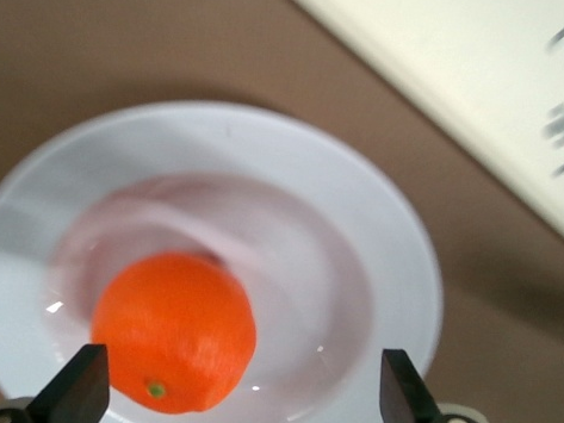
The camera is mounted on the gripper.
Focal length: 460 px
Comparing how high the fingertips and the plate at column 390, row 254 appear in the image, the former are lower.
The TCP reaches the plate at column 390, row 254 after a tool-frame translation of 63 mm to the right, 33 mm up and 49 mm forward.
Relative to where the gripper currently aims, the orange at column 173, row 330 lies 30 mm to the left and 8 mm up.
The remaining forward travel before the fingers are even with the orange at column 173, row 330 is 20 mm.
